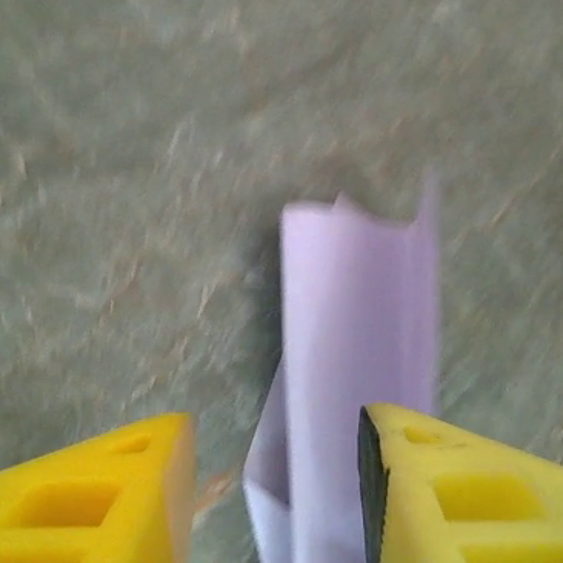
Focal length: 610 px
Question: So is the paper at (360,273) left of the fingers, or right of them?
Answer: From what I can see, right.

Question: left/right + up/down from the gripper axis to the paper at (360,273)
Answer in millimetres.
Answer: You'd move 25 millimetres right and 30 millimetres down.

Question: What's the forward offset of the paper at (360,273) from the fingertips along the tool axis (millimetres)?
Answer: About 99 millimetres, forward only.

